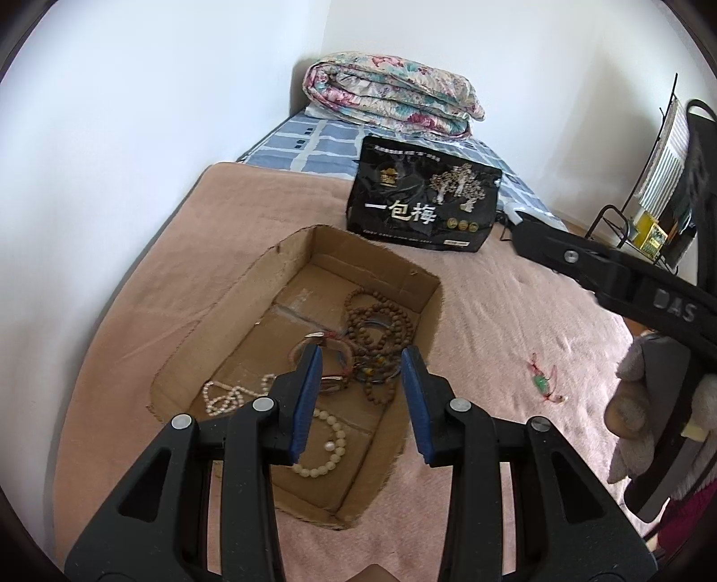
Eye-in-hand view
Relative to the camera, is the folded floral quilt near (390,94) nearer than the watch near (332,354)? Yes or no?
no
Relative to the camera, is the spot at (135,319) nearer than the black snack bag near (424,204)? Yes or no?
yes
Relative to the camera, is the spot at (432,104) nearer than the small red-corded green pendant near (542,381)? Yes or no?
no
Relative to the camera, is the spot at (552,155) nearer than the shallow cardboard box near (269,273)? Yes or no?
no
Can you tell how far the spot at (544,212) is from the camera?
Estimated at 77 centimetres.
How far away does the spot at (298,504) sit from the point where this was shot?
The camera is 15 centimetres from the spot at (298,504).
